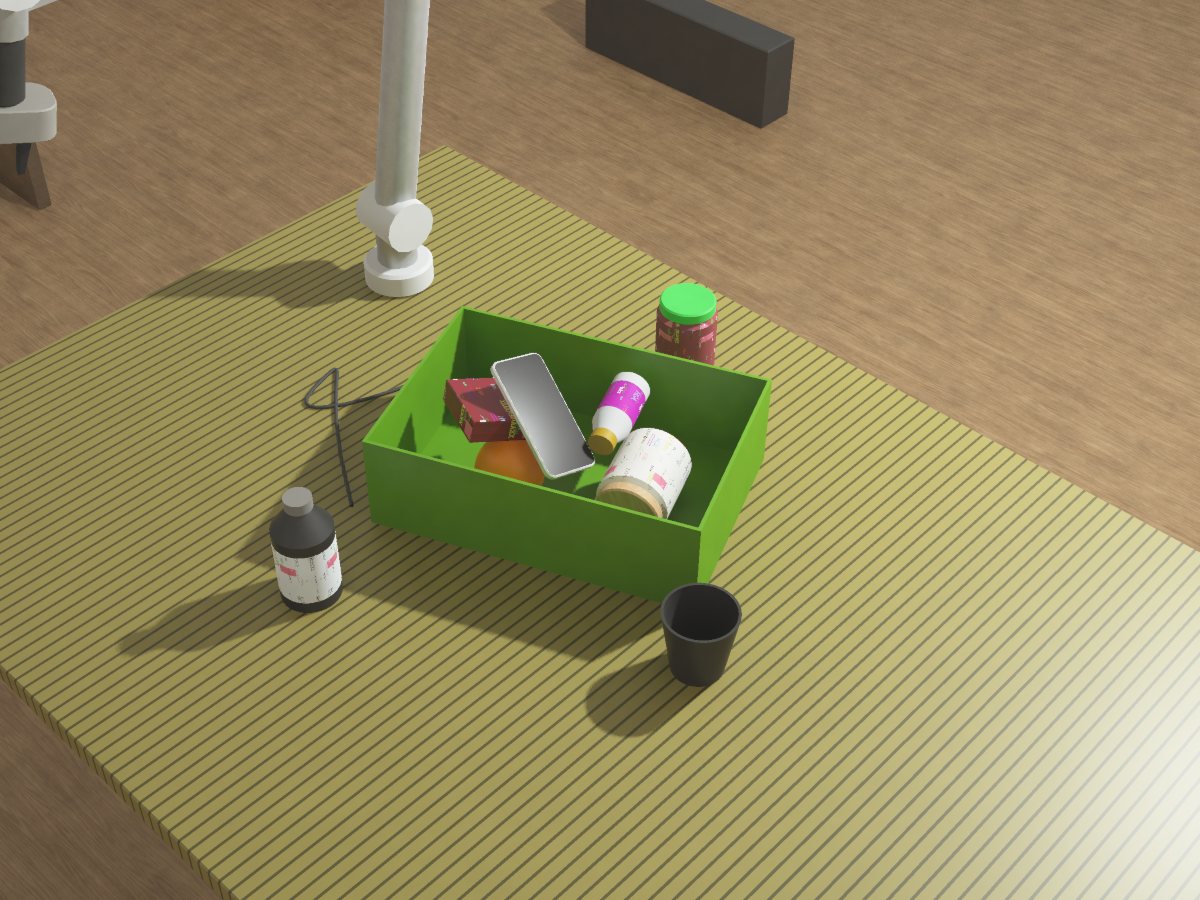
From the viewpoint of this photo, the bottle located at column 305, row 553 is 164 centimeters away.
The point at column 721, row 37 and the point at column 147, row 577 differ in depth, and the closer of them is the point at column 147, row 577.
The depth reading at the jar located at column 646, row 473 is 174 centimeters.
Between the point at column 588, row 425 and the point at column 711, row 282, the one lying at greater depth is the point at column 711, row 282.
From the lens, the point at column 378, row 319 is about 208 centimeters away.
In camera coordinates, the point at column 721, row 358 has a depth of 202 centimeters.
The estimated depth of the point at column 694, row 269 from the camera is 368 centimeters.
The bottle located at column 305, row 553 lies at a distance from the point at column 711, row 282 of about 214 centimeters.
